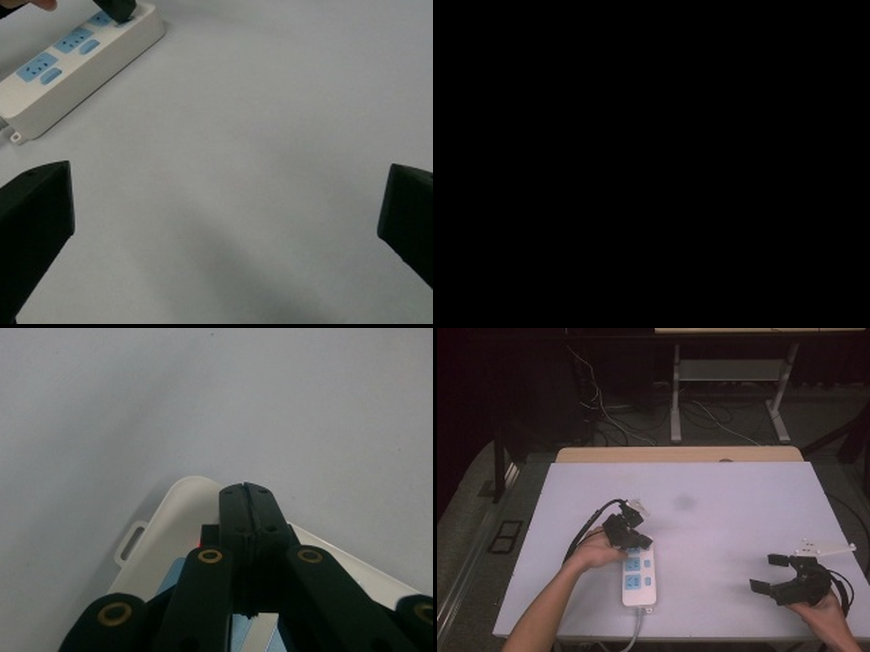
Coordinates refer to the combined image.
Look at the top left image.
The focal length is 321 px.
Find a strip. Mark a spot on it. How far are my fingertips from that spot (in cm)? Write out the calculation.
Where the fingertips would meet: pixel (217, 165), depth ~ 11.2 cm
Strip: pixel (80, 71), depth ~ 26.7 cm
Ahead = object depth - fingertip depth = 26.7 - 11.2 = 15.5 cm
Right of the fingertips ~ -10.2 cm
Down from the fingertips ~ -7.0 cm
Straight-line distance = sqrt(ahead**2 + right**2 + down**2) = sqrt(15.5**2 + (-10.2)**2 + (-7.0)**2) = 19.8 cm
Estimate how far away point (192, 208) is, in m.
0.181
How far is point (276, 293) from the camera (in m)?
0.140
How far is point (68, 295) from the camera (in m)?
0.172
